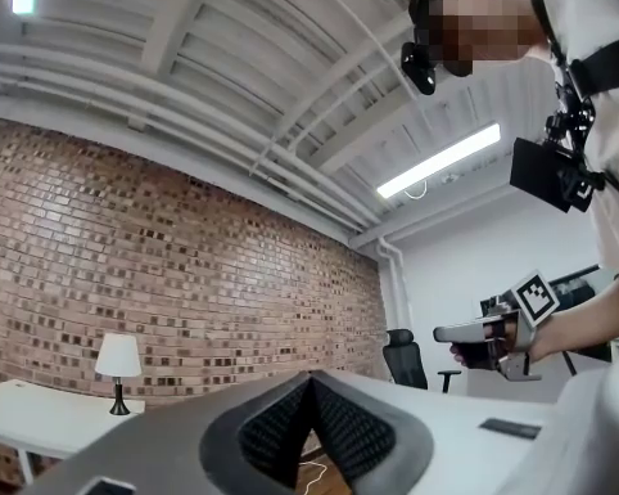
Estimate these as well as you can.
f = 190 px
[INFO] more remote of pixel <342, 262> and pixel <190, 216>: pixel <342, 262>
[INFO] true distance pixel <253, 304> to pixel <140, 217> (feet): 3.2
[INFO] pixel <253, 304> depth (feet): 4.5
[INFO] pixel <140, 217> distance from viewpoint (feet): 3.3
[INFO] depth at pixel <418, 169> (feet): 4.8
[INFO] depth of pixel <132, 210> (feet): 3.2
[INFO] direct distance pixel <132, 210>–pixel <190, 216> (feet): 1.3
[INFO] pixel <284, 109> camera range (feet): 5.0
